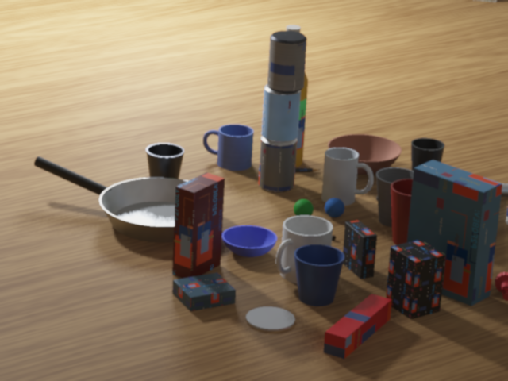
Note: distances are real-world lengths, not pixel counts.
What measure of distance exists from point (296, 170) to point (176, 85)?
0.57m

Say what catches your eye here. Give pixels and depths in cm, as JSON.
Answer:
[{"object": "cup", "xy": [317, 273], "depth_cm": 329.9}]

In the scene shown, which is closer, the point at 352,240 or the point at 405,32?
the point at 352,240

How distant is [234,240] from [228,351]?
43.1 centimetres

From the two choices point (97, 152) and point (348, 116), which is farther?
point (348, 116)

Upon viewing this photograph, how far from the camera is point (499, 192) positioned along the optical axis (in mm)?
3325

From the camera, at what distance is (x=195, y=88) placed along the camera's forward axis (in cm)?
435.8

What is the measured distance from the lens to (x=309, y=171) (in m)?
3.92

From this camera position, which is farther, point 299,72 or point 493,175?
point 493,175

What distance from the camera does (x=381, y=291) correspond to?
3406mm

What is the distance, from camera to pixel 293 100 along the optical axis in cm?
373.1

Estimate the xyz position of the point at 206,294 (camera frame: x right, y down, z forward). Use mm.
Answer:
(-84, 184, 3296)

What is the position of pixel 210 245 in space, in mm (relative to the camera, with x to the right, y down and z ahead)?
(-80, 102, 3428)

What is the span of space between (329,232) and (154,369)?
48.9 cm

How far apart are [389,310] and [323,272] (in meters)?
0.14

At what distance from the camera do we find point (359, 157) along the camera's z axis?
399.3 centimetres

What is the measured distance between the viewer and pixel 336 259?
11.017 feet

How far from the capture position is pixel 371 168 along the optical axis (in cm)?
388.3
